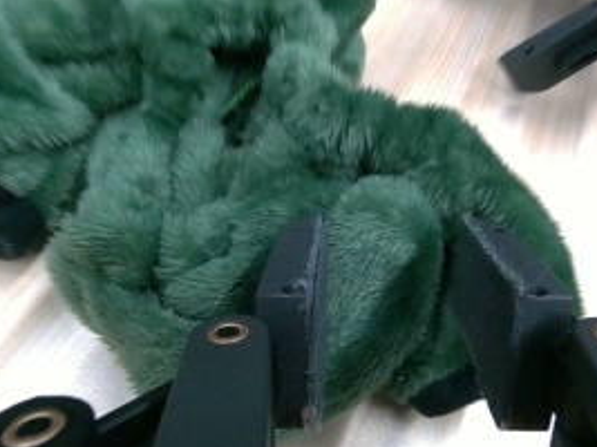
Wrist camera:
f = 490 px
[request] how much further is the cloth located at (x=211, y=159) than point (x=130, y=336) from the cam
A. 2.9 inches
B. 1.4 inches
[reply] B
[request] how much further is point (x=441, y=52) than point (x=488, y=269) from the cam
A. 1.5 inches
B. 2.9 inches
C. 10.5 inches
D. 5.5 inches
[reply] D
[request] how much further is point (x=378, y=267) than point (x=289, y=340) from the cam
A. 1.0 inches
B. 1.6 inches
[reply] B
[request] how much further is point (x=421, y=238) than point (x=573, y=419) from the cam
A. 0.5 inches
B. 1.5 inches
C. 2.5 inches
D. 0.9 inches
[reply] B
[request] how far between point (x=378, y=267) and the cloth located at (x=211, y=159)
A. 19.1 inches
B. 2.1 inches
C. 4.4 inches
D. 9.2 inches
[reply] B
[request] Measure the straight-line distance from point (x=289, y=340) to point (x=573, y=419).
A. 1.1 inches
B. 2.5 inches
C. 1.7 inches
[reply] C
